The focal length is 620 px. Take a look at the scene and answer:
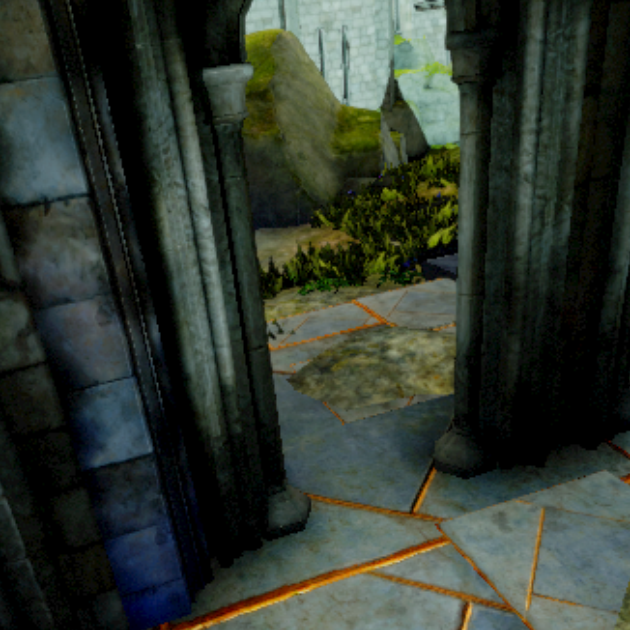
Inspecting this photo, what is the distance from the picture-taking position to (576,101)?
9.45ft

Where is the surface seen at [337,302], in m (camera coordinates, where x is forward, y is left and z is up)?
(6.52, -0.20, 0.10)

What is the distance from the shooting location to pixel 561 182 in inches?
119

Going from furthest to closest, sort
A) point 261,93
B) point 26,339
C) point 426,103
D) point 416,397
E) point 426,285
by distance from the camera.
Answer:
1. point 426,103
2. point 261,93
3. point 426,285
4. point 416,397
5. point 26,339

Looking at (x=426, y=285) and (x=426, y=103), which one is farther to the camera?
(x=426, y=103)

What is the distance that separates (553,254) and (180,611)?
7.97 feet

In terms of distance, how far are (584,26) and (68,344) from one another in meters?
2.40

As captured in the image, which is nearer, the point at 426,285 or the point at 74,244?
the point at 74,244

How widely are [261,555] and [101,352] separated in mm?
1463

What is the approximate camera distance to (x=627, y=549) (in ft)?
9.56

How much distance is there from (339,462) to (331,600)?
3.57 feet

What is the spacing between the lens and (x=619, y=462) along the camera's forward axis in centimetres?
355

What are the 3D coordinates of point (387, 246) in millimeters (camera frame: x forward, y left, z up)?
(8303, -897, 836)

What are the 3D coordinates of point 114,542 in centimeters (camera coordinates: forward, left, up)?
(241, 83, -95)

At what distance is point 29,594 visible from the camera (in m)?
2.29

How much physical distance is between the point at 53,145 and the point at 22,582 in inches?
65.4

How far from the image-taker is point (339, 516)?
10.7 feet

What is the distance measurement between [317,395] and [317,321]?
1513 millimetres

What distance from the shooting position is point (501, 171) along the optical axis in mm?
3073

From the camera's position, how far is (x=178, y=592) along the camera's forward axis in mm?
2609

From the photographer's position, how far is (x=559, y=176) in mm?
3015

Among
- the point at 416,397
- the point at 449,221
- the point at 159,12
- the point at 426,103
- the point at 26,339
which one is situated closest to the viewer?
the point at 26,339

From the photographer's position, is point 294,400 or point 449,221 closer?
point 294,400
